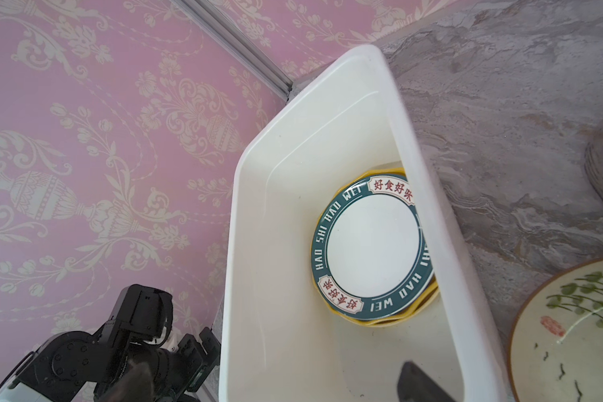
To put the green-lettered plate at (373, 247) at the yellow plate at (385, 323), which way in the frame must it move? Answer with up or down. Down.
Are my jaws positioned on the left of the green-lettered plate at (373, 247)? Yes.
Tell me: does a rightward step of the gripper take it away from the yellow plate at (385, 323)? No.
